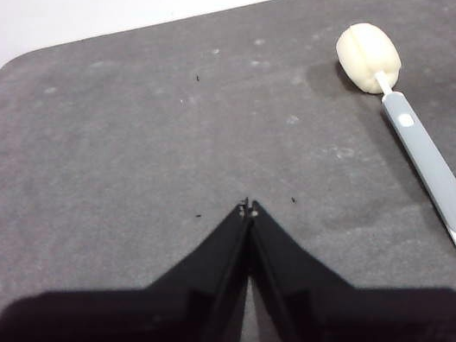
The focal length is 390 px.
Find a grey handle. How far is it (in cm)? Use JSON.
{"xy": [450, 199], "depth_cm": 25.3}
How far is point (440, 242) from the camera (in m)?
0.241
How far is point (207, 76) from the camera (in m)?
0.493
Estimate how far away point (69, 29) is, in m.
0.702
